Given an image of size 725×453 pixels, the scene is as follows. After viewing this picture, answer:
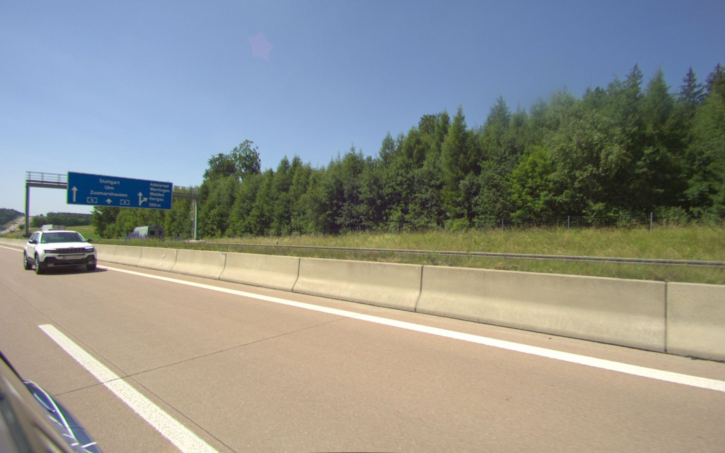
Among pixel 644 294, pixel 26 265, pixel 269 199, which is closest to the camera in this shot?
pixel 644 294

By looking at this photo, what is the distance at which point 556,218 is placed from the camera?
31432mm

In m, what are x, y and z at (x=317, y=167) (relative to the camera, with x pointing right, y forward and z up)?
(-5.96, 57.35, 8.47)

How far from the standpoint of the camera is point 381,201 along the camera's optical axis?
44365 millimetres

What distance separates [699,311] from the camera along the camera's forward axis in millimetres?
4440

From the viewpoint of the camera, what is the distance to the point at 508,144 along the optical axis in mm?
35348

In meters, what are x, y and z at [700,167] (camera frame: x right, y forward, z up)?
(30.97, 33.96, 5.07)

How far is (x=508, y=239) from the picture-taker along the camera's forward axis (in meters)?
29.4

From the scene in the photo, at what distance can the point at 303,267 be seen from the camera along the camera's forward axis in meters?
9.09

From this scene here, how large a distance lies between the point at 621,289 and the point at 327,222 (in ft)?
147

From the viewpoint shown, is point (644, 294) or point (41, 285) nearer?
point (644, 294)

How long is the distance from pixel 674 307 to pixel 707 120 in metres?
44.3

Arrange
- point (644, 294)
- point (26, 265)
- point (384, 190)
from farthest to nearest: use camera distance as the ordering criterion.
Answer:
point (384, 190), point (26, 265), point (644, 294)

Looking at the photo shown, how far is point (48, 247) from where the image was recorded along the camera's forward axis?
16.1 meters

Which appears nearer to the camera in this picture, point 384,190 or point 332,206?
point 384,190

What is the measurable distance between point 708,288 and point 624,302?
84 cm

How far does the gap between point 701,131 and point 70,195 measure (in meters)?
65.5

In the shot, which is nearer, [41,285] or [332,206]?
[41,285]

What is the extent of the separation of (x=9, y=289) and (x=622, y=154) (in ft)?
114

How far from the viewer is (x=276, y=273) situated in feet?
31.9

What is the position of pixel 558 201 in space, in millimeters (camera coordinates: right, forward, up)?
(16381, 30590, 1897)

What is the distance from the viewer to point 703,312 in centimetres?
439

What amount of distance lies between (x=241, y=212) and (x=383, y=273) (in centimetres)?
6083
